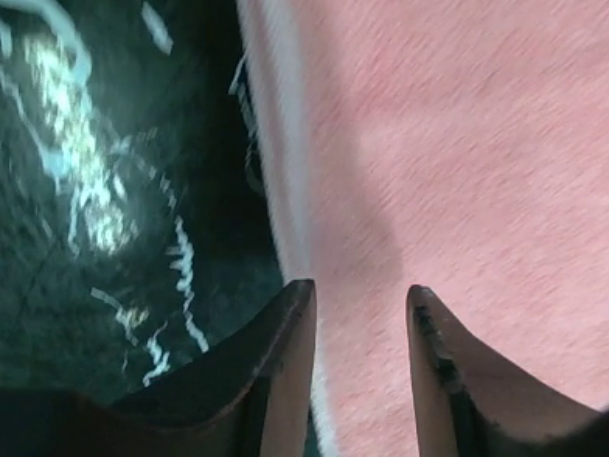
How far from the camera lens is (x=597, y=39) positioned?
14.2 centimetres

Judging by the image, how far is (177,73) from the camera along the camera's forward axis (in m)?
0.14

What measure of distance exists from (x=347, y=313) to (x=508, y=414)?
9.7 centimetres

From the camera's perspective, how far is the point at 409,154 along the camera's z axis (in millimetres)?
149

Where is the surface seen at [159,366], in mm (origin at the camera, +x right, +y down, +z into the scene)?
(-40, 39, 176)

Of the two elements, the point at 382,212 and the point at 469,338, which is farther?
the point at 382,212

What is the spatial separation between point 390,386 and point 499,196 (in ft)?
0.21

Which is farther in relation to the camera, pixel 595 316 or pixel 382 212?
pixel 595 316

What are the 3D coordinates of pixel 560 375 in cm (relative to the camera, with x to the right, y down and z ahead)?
(8.1, 4.6, 18.3)

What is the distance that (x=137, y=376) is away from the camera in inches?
6.93

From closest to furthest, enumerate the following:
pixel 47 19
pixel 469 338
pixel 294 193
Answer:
pixel 469 338
pixel 47 19
pixel 294 193

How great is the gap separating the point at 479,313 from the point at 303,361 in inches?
2.79

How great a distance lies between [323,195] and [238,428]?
0.09 m

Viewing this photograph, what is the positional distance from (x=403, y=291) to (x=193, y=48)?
8.2 centimetres

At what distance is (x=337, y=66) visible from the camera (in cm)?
14.1

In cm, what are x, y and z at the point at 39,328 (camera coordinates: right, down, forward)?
(-6.9, 2.6, 16.6)

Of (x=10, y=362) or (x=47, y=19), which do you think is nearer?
(x=47, y=19)

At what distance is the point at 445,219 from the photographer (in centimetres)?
15.7

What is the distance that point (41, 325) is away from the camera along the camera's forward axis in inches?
6.52

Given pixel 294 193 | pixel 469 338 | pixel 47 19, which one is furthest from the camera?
pixel 294 193

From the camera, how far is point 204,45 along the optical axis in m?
0.14

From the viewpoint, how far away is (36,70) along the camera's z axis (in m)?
0.14

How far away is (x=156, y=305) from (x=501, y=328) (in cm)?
9.8
